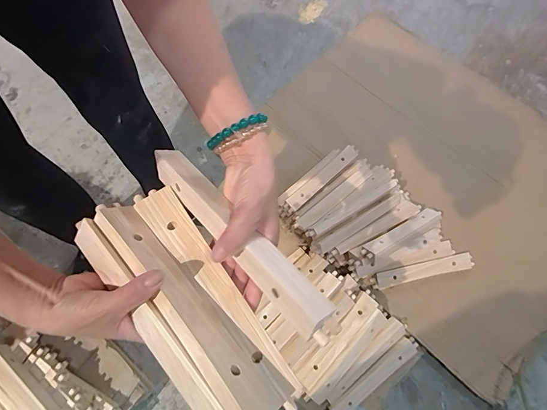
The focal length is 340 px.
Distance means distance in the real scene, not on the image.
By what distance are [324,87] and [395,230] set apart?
0.541 metres

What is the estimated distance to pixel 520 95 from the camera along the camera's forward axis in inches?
43.99

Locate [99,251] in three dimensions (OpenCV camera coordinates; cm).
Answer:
(-17.3, 4.7, 33.3)

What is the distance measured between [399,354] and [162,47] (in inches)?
32.03

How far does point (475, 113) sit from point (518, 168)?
209 mm

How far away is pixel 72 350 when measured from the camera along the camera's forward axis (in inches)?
29.35

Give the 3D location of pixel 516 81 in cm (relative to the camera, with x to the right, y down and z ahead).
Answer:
(79.0, -40.2, 114.2)

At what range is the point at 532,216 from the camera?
37.69 inches

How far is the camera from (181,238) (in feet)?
1.184

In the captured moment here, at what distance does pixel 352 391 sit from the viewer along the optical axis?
2.579ft

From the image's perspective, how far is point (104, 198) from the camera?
38.78 inches

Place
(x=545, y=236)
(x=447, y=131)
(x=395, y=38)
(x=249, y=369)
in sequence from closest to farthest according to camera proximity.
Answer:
(x=249, y=369), (x=545, y=236), (x=447, y=131), (x=395, y=38)

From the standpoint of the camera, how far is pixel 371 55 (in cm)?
115.3

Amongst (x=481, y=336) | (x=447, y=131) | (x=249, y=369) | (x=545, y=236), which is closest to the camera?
(x=249, y=369)

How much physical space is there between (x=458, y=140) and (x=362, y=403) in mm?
784

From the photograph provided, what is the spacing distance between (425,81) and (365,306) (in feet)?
2.430

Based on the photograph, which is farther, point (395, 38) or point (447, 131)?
point (395, 38)

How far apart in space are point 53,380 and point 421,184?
100.5cm

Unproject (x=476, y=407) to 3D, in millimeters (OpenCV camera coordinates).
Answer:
(464, 466, 794)

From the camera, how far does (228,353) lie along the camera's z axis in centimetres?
29.7

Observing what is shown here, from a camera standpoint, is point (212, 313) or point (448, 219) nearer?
point (212, 313)

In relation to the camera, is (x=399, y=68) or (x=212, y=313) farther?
(x=399, y=68)

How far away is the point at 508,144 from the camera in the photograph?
3.393 feet
